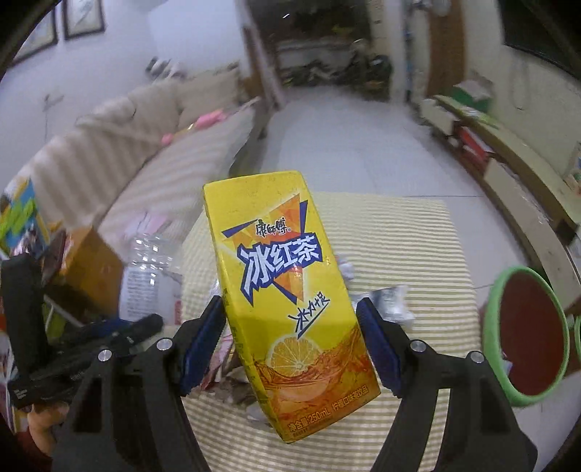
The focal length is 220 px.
Is the spot at [288, 393] located more distant from the camera compared to the spot at [364, 196]?
no
The spot at [357, 203] or the spot at [259, 115], which one's closer?
the spot at [357, 203]
From the camera, how far is the spot at [333, 105]?
231.3 cm
How far back from the lens is the spot at [437, 226]?
33.8 cm
If I'm looking through this camera, how far away is the spot at [116, 148]?
76.7 cm
Distance of the spot at [437, 226] relative to the spot at [364, 196]?
15.3 cm
